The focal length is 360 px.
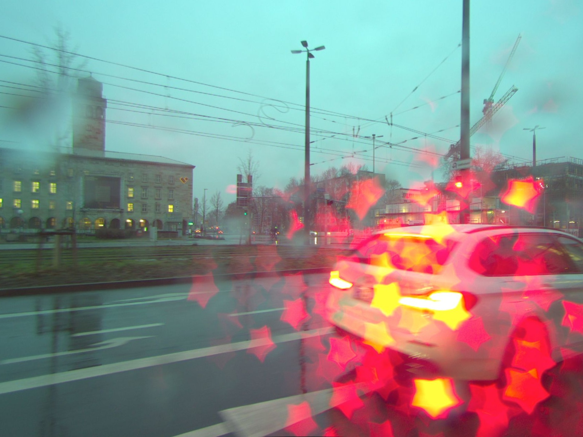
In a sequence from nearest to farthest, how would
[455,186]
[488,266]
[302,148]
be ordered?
1. [488,266]
2. [455,186]
3. [302,148]

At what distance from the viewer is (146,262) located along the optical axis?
34.7 ft

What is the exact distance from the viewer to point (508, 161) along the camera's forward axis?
590 inches

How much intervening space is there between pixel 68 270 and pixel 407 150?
14.3m

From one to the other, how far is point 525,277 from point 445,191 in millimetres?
14212

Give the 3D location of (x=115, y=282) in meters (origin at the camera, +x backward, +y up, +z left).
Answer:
(-7.83, -1.32, 3.76)

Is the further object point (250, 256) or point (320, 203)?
point (320, 203)

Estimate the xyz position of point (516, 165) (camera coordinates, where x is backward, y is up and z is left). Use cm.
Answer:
(-1485, 216, -955)

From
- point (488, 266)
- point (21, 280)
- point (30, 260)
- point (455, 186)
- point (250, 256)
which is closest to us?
point (488, 266)

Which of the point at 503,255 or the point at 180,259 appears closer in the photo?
the point at 503,255

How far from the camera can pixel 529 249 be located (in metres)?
3.34

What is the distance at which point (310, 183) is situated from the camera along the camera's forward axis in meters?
25.1

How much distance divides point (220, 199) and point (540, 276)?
44.6 meters

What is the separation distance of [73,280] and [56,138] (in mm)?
3552

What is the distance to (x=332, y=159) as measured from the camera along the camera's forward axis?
24652 mm

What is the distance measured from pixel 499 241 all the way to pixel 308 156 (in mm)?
21939

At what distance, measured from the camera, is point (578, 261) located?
12.3 ft

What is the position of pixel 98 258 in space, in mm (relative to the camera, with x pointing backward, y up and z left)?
(-11307, -1200, 5955)

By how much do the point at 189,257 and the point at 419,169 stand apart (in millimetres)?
11079

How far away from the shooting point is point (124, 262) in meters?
10.5

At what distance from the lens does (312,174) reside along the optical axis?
24.9m

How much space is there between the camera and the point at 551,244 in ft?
11.9

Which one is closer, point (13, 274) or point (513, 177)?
point (13, 274)
